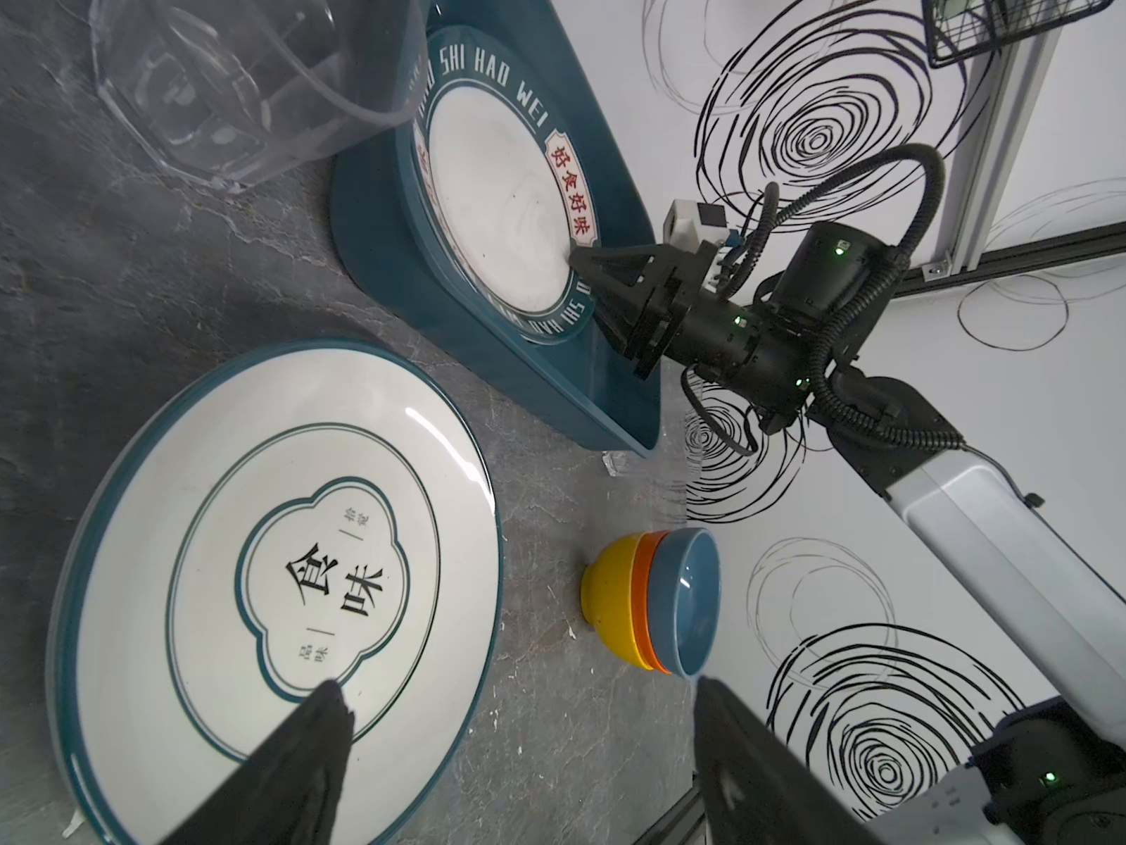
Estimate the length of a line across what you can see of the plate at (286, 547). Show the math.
Real size ≈ 19.6 cm
Edges: (58, 592), (499, 592)
Size in the image = 499 - 58 = 441 px
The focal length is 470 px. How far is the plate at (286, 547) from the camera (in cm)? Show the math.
Depth = focal length * real size / size in the image = 470 * 19.6 / 441 = 20.9 cm
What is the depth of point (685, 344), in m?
0.362
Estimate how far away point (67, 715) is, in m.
0.121
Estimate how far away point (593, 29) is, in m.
0.507
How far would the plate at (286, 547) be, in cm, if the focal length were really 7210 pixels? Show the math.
Depth = focal length * real size / size in the image = 7210 * 19.6 / 441 = 320.4 cm
